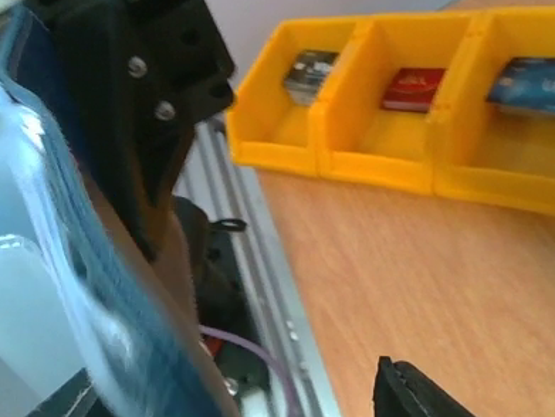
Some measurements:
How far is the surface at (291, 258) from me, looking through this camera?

55.8 centimetres

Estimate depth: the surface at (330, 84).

55.7 centimetres

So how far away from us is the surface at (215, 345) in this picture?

51.9 centimetres

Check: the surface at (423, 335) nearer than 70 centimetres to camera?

yes

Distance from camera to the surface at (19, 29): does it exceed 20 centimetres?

no

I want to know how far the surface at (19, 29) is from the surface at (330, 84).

43.5 centimetres

